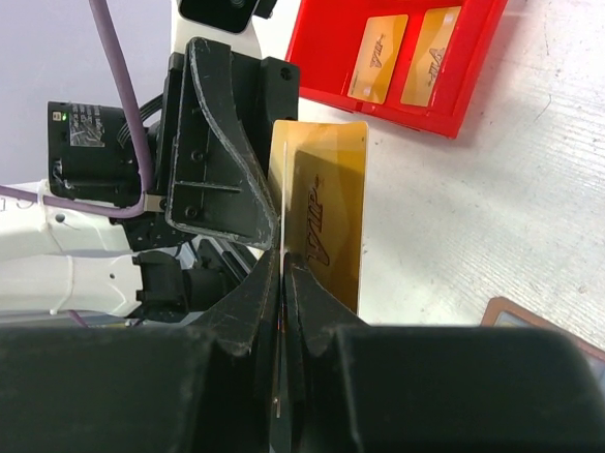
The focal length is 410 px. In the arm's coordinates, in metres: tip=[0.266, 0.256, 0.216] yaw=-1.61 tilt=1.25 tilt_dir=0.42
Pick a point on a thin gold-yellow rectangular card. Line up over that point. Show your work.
Thin gold-yellow rectangular card: at (330, 216)
Spot straight below the gripper: (534, 265)
Offset right in the image ≈ 0.023 m (measured parallel to the ground, though from here the point appears left of the landing spot)
Offset up in the image ≈ 0.014 m
Image right, in the arm's axes = (cos(yaw), sin(yaw)) = (cos(-1.61), sin(-1.61)) = (-0.039, -0.999)
Image up, in the arm's axes = (-sin(yaw), cos(yaw)) = (0.999, -0.039)
Move = offset right × image right + offset up × image up = 0.023 × (-0.039, -0.999) + 0.014 × (0.999, -0.039) = (0.013, -0.024) m
New position = tip + move = (0.266, 0.256) + (0.013, -0.024) = (0.279, 0.232) m
Length of the move = √(0.013² + (-0.024)²) = 0.027 m
Lined up to begin with (within 0.02 m)? 0.027 ≥ 0.02, so no
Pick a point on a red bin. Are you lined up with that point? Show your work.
Red bin: at (323, 56)
Spot straight below the gripper: (534, 265)
Offset right in the image ≈ -0.163 m
Offset up in the image ≈ 0.210 m
Image right, in the arm's axes = (cos(yaw), sin(yaw)) = (cos(-1.61), sin(-1.61)) = (-0.039, -0.999)
Image up, in the arm's axes = (-sin(yaw), cos(yaw)) = (0.999, -0.039)
Move = offset right × image right + offset up × image up = -0.163 × (-0.039, -0.999) + 0.210 × (0.999, -0.039) = (0.216, 0.155) m
New position = tip + move = (0.266, 0.256) + (0.216, 0.155) = (0.482, 0.411) m
Length of the move = √(0.216² + 0.155²) = 0.266 m
Lined up (within 0.02 m)? 0.266 ≥ 0.02, so no
